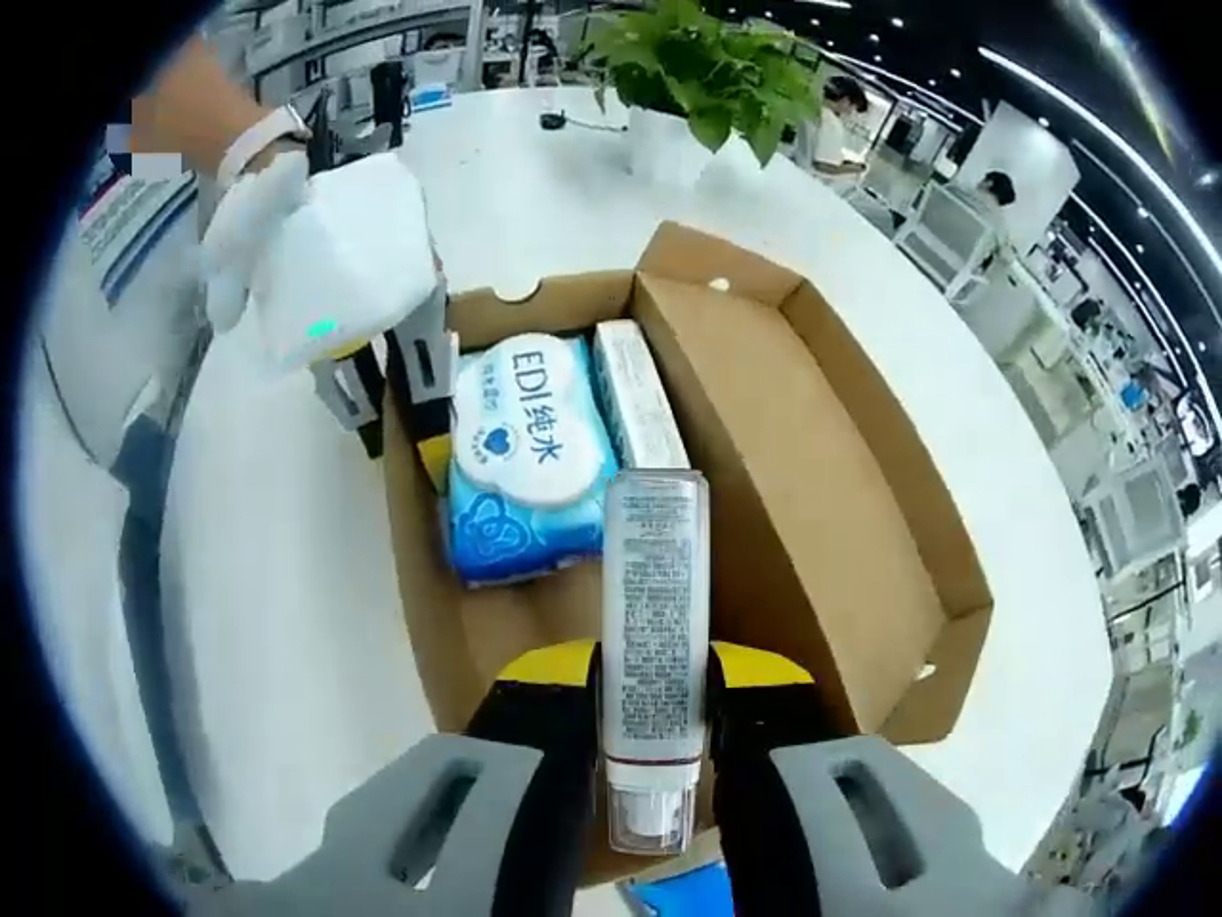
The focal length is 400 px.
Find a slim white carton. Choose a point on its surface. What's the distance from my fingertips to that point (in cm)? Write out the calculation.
Where the fingertips would meet: at (670, 630), depth ≈ 12.8 cm
Slim white carton: at (631, 392), depth ≈ 21.5 cm
Ahead = object depth - fingertip depth = 21.5 - 12.8 = 8.7 cm
Right of the fingertips ≈ -1.5 cm
Down from the fingertips ≈ -9.5 cm
Total distance = √(ahead² + right² + down²) = √(8.7² + (-1.5)² + (-9.5)²) = 13.0 cm
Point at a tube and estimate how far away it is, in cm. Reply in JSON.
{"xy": [652, 629], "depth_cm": 9.5}
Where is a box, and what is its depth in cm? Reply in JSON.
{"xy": [871, 514], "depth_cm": 21.3}
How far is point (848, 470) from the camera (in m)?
0.225
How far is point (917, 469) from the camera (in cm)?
22.9
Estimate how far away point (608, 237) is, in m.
0.406
